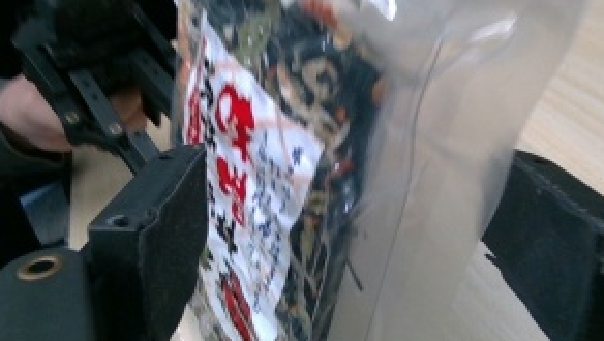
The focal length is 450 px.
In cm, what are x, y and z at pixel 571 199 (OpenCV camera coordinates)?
(4.6, 0.5, 7.6)

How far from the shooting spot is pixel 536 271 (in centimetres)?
8.3

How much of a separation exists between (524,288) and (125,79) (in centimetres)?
24.3

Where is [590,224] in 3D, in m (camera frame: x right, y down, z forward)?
(0.044, 0.008, 0.069)

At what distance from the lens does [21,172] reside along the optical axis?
1.090 feet

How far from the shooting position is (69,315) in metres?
0.056

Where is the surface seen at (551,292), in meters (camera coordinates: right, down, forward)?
(0.043, 0.021, 0.079)

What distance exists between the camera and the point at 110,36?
253 millimetres

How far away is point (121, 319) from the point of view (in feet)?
0.236

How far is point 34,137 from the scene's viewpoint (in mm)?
302

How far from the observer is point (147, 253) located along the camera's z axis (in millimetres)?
70

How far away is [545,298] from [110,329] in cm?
7.4

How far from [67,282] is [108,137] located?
0.580ft

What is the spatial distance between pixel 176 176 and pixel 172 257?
0.049 ft

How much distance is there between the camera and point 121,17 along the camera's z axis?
0.831ft

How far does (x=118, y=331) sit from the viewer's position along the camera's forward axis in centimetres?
7.3

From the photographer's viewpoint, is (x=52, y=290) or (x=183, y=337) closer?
(x=52, y=290)

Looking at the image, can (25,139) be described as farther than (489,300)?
Yes

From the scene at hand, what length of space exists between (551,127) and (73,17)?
0.930 ft

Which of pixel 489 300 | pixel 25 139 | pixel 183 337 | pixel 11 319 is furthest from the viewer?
pixel 25 139

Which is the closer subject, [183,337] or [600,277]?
[600,277]

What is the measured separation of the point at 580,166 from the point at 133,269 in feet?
0.842

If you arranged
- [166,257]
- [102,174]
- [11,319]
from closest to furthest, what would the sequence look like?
[11,319], [166,257], [102,174]
